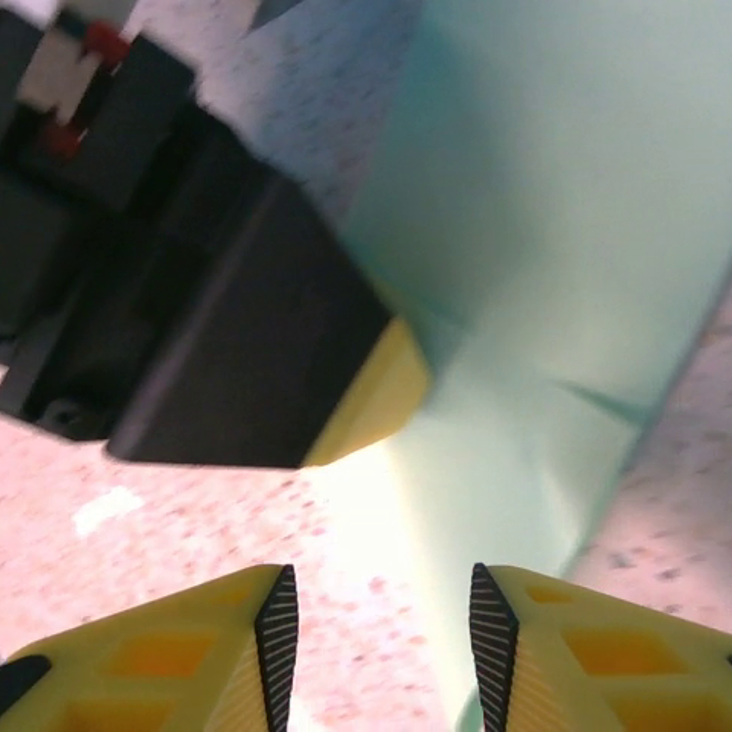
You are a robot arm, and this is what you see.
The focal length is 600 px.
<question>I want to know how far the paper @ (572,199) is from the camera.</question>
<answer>13.8 cm</answer>
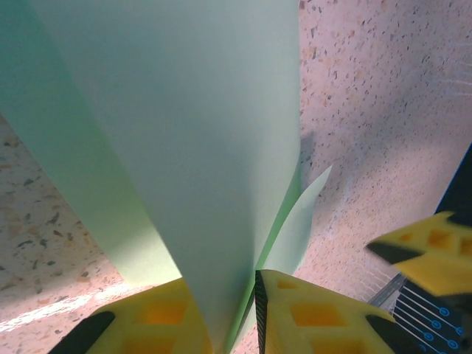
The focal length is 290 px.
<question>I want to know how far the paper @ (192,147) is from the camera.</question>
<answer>9.6 cm</answer>
